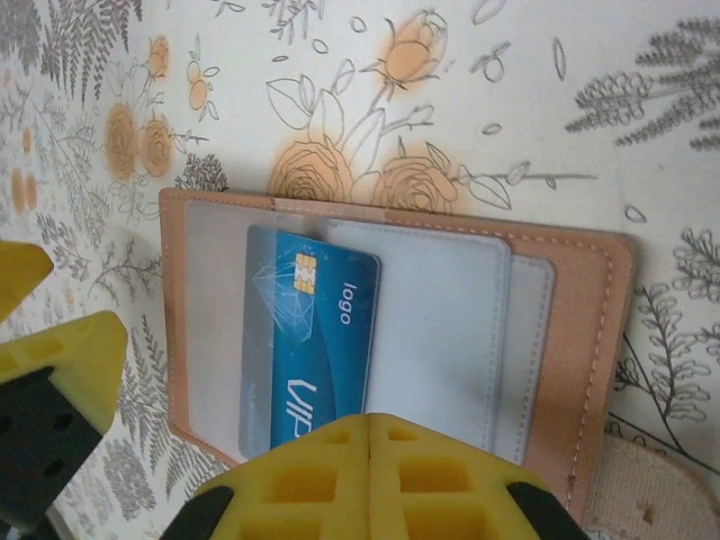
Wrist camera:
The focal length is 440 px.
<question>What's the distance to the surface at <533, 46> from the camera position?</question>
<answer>approx. 0.095 metres</answer>
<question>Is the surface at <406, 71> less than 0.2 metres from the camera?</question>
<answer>yep</answer>
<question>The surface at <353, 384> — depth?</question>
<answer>approx. 0.129 metres</answer>
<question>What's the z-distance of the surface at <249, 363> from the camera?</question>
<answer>approx. 0.162 metres</answer>
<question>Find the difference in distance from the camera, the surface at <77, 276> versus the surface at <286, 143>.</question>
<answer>approx. 0.147 metres</answer>
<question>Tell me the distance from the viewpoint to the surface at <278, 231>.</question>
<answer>approx. 0.143 metres</answer>
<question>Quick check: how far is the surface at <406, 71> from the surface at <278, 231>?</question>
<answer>approx. 0.062 metres</answer>
